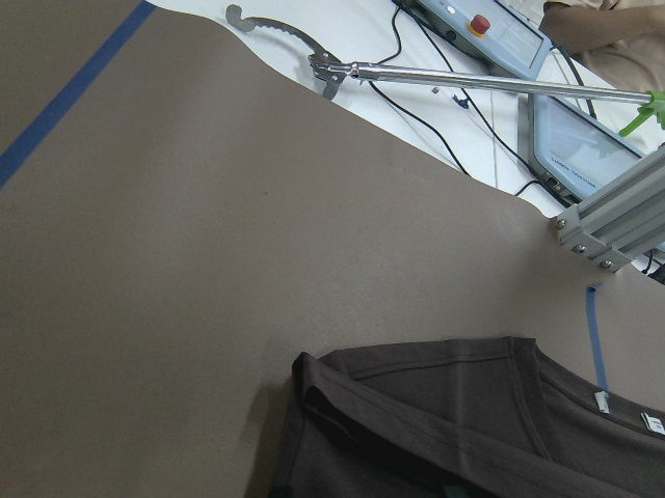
Which sits further from the lens, point x=111, y=171 or point x=1, y=351?
Answer:
Probably point x=111, y=171.
Checking: how far is point x=9, y=336 from my camera right now?
Answer:
19.6 cm or so.
So how far away from us is point x=577, y=32 in this picture?
Answer:
124.8 cm.
